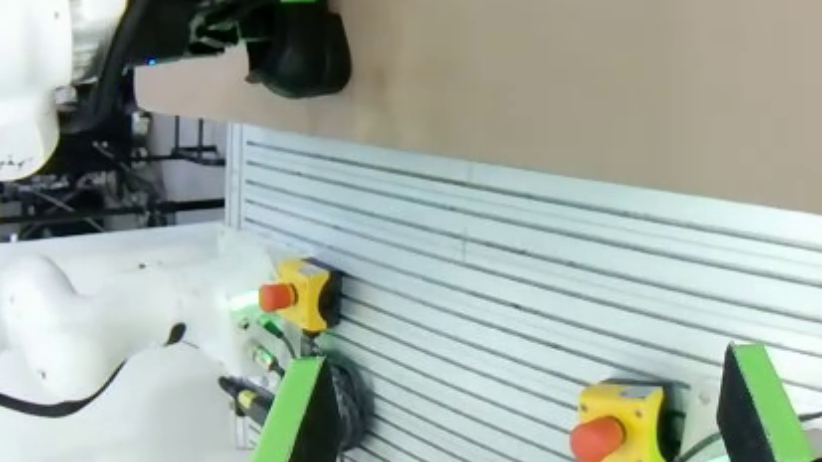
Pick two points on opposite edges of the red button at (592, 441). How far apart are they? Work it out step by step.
Actual size ≈ 4.9 cm
Endpoints: (571, 449), (624, 431)
Size in pixels = √((624 - 571)² + (449 - 431)²) = 56 px
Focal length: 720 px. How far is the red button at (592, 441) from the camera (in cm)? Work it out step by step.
Distance from the camera = focal length · actual size / size in pixels = 720 · 4.9 / 56 = 63.0 cm
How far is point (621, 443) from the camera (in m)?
0.597
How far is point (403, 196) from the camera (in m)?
0.859
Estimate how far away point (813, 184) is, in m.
0.433
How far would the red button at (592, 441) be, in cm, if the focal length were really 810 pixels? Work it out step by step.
Distance from the camera = focal length · actual size / size in pixels = 810 · 4.9 / 56 = 70.9 cm
